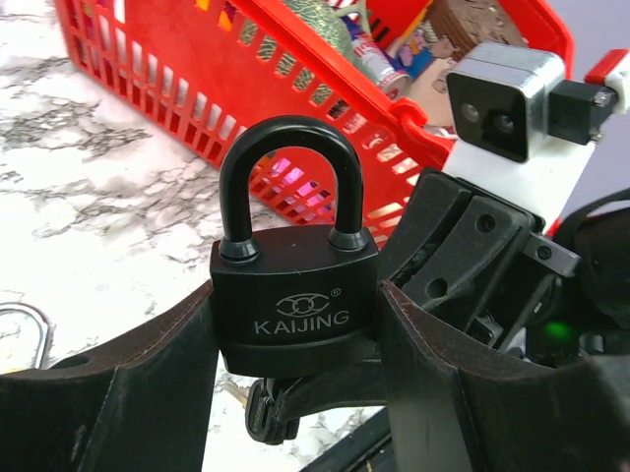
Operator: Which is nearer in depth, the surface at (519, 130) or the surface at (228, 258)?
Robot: the surface at (228, 258)
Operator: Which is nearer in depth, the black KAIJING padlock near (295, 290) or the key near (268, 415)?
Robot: the black KAIJING padlock
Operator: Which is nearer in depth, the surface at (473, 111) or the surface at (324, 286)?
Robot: the surface at (324, 286)
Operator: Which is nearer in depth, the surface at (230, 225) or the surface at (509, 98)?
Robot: the surface at (230, 225)
